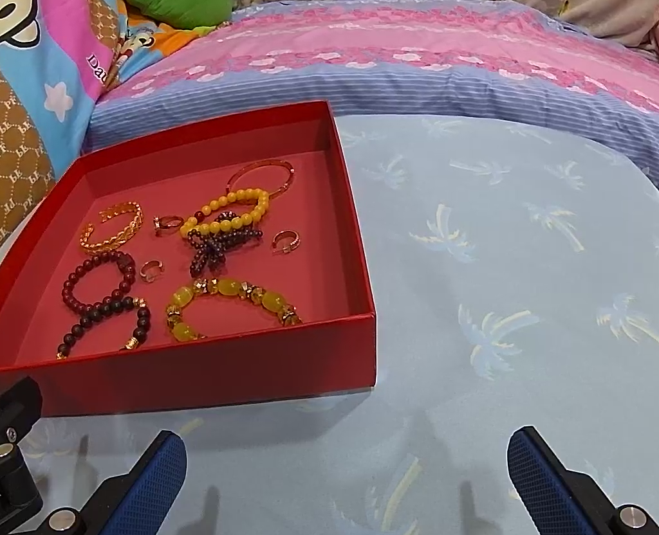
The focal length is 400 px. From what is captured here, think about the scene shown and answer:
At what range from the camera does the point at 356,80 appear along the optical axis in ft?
1.41

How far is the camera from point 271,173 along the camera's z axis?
0.32 metres

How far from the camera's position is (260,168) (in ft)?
1.09

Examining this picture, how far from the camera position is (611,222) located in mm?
249

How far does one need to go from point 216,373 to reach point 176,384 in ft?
0.07

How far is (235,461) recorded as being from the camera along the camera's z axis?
0.15 metres

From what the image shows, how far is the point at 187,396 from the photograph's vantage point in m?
0.17

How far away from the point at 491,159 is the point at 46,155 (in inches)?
19.45

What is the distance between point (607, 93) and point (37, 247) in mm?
656

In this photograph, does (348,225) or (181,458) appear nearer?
(181,458)

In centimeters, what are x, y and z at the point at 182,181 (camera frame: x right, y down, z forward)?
(-13.1, -8.0, 33.6)

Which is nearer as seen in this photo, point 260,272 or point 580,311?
point 580,311

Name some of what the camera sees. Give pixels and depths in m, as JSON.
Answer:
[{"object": "table", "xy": [538, 291], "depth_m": 0.206}]

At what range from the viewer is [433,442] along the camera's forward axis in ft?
0.50

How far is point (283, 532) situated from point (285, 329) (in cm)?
8.1

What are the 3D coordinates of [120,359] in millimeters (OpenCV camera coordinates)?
(-84, 34, 140)

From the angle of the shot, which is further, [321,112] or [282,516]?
[321,112]

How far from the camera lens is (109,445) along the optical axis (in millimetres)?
162
